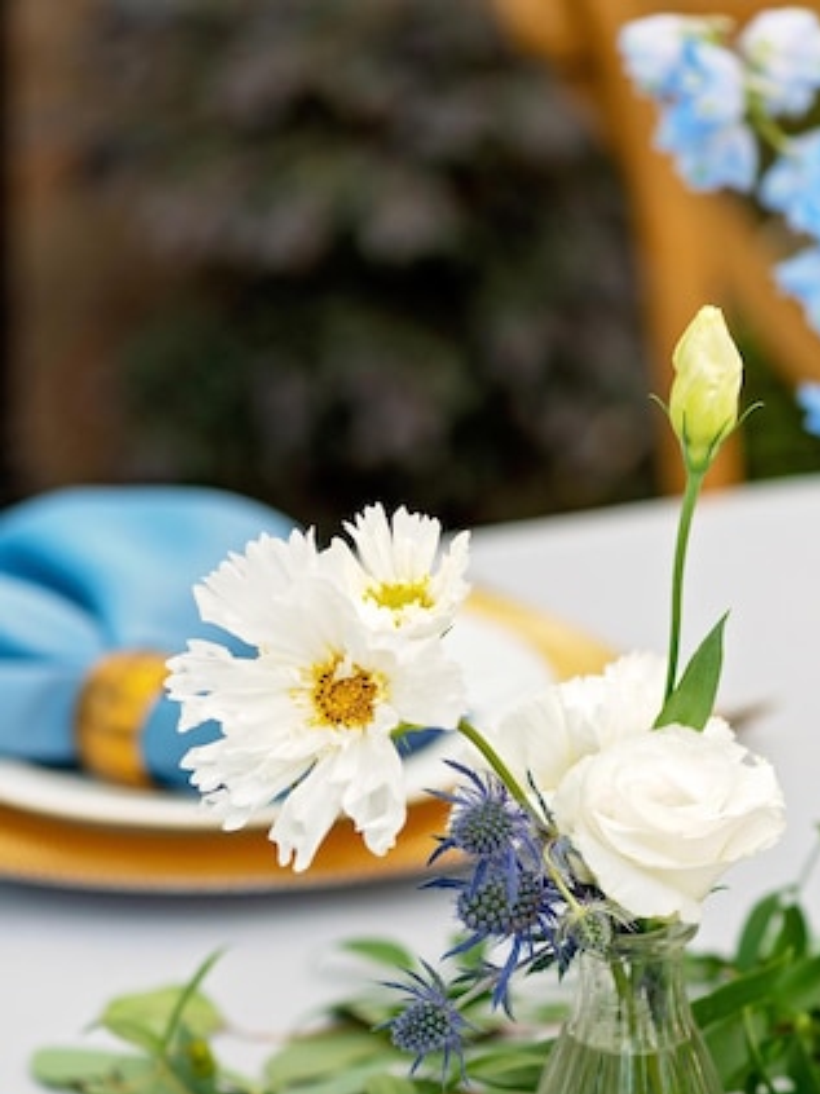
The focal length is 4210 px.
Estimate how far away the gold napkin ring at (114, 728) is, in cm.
139.7
